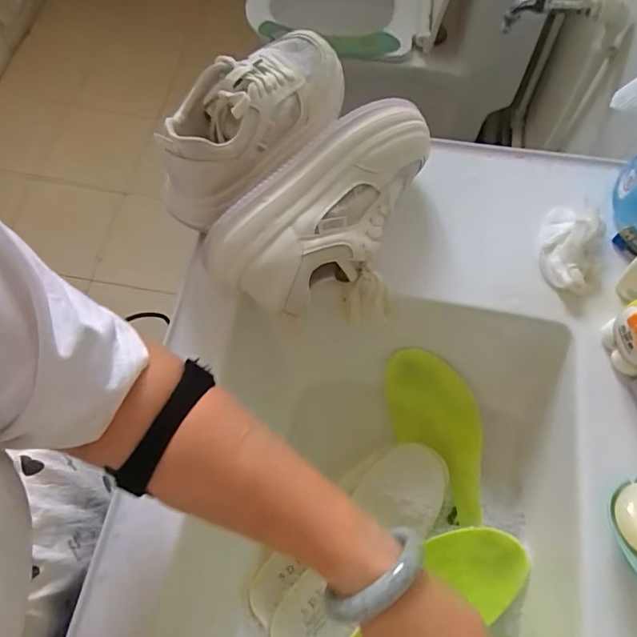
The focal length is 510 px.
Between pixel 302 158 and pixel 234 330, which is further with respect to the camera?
pixel 234 330

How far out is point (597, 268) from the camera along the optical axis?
0.496 metres

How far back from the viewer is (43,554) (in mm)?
399

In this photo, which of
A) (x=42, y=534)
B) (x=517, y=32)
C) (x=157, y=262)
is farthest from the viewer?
(x=157, y=262)

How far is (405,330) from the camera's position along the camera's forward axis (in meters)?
0.522

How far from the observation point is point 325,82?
0.537 m

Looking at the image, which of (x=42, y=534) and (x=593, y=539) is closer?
(x=42, y=534)

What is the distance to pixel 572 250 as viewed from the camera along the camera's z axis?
48.6 cm

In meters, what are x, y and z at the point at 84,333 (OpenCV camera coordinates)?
(-0.119, 0.008, 0.259)

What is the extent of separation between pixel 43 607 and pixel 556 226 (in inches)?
22.48

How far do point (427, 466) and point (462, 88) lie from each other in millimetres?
1009

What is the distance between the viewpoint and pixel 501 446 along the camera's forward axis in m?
0.527

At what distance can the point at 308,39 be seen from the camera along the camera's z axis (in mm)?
539

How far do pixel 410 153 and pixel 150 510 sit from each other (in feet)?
1.275

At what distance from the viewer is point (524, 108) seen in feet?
4.258

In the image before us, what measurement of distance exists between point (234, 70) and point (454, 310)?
0.305 meters

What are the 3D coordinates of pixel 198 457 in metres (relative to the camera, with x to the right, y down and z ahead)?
(-0.069, 0.080, 0.293)

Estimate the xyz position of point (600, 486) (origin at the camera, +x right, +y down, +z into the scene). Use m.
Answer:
(0.257, 0.154, 0.463)

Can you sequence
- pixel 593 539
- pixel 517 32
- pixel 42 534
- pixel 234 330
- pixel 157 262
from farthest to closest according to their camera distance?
pixel 157 262 > pixel 517 32 > pixel 234 330 > pixel 593 539 > pixel 42 534

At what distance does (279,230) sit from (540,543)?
0.391 m

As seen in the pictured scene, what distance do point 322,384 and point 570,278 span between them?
276 millimetres

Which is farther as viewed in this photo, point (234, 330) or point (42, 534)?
point (234, 330)

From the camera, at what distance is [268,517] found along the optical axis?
0.292m
